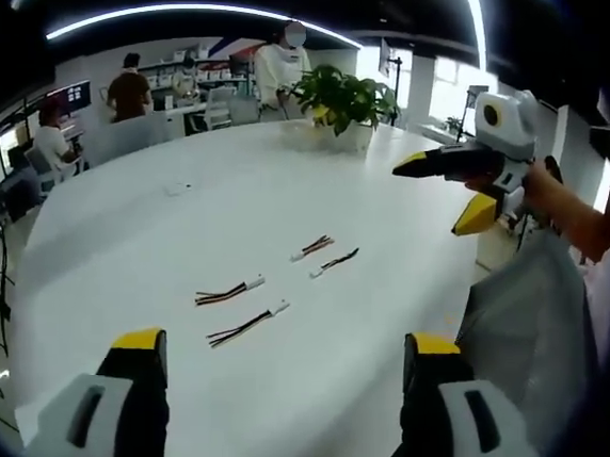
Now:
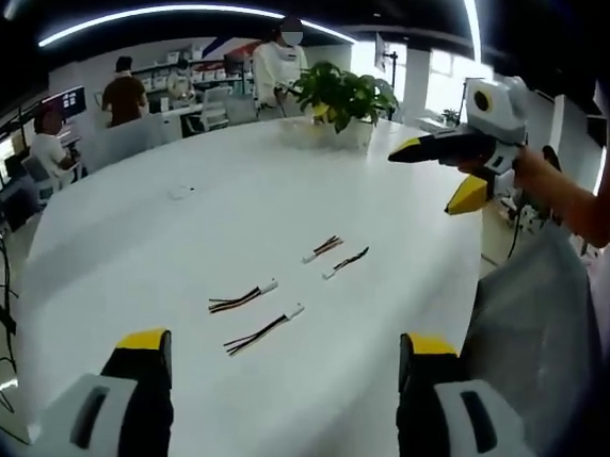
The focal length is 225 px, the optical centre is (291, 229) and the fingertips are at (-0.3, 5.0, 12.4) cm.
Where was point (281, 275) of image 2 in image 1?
[268, 271]
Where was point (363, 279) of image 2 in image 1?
[352, 280]
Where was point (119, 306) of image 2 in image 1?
[112, 297]
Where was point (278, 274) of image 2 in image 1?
[266, 270]
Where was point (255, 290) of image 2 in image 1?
[241, 285]
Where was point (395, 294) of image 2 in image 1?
[384, 296]
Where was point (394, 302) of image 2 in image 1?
[383, 304]
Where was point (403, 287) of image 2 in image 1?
[393, 289]
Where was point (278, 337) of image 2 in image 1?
[263, 332]
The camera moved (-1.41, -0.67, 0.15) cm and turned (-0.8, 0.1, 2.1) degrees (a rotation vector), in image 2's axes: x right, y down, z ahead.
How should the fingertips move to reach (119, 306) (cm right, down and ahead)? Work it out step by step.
In image 1: (112, 297)
Lens distortion: too large to triangulate
Depth ≈ 22.7 cm
Right of the camera ≈ -23.4 cm
Down from the camera ≈ 10.5 cm
From the fingertips = (right, down, depth) − fingertips = (-23.4, 10.5, 22.7) − (-0.3, 5.0, 12.4) = (-23.1, 5.5, 10.3) cm
Is that point where the fingertips would close? no
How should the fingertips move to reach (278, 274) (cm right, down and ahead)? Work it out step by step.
In image 1: (266, 270)
Lens distortion: small
Without the rotation = (266, 270) rotated by (0.8, -0.1, -2.1) degrees = (267, 268)
Parallax in x = 267 − 278 = -11 px
Pixels from centre = 267 − 291 = -24 px
Depth = (focal length × move right − pixels from centre × move ahead) ÷ parallax = (225 × (-1.41) − (-24) × 0.15) ÷ (-11) = (-317.25 − (-3.6)) ÷ (-11) = -313.65 ÷ (-11) = 28.5 cm
Right of the camera = (x − centre x) × depth ÷ focal length = (278 − 291) × 28.5 ÷ 225 = -1.6 cm
Down from the camera = (y − centre y) × depth ÷ focal length = (274 − 229) × 28.5 ÷ 225 = 5.7 cm
From the fingertips = (right, down, depth) − fingertips = (-1.6, 5.7, 28.5) − (-0.3, 5.0, 12.4) = (-1.3, 0.7, 16.1) cm
Is that point where the fingertips would close? no
